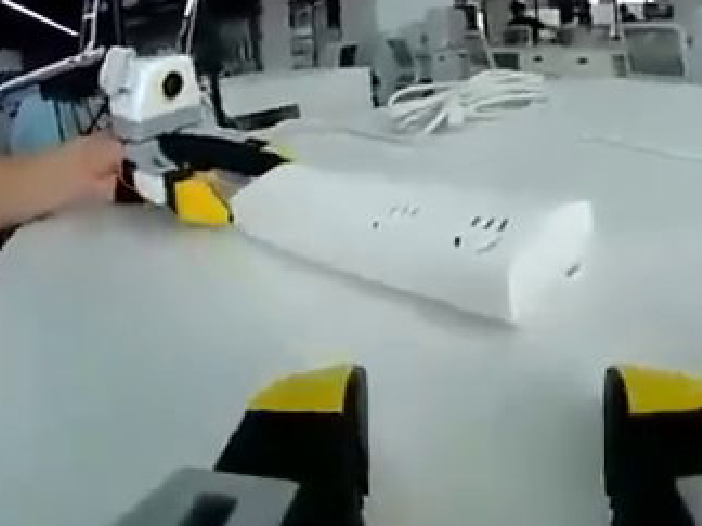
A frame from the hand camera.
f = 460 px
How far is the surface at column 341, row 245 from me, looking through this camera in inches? 8.8
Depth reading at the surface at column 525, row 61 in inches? 109.0
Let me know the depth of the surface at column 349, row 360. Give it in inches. 6.6
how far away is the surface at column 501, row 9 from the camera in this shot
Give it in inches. 180.0
